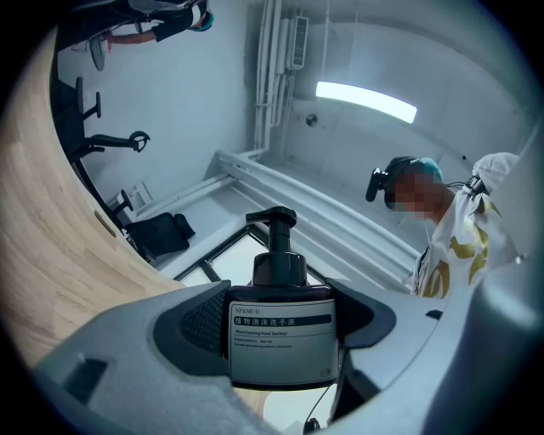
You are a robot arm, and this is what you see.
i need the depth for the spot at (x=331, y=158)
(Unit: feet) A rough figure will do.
The camera is separated from the spot at (x=331, y=158) by 7 feet.

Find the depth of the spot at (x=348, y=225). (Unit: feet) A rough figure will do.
Seen from the camera, the spot at (x=348, y=225) lies at a depth of 4 feet.

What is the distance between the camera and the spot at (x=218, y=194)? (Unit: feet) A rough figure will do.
The depth of the spot at (x=218, y=194) is 6 feet.

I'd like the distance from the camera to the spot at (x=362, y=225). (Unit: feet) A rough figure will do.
From the lens, the spot at (x=362, y=225) is about 3 feet away.

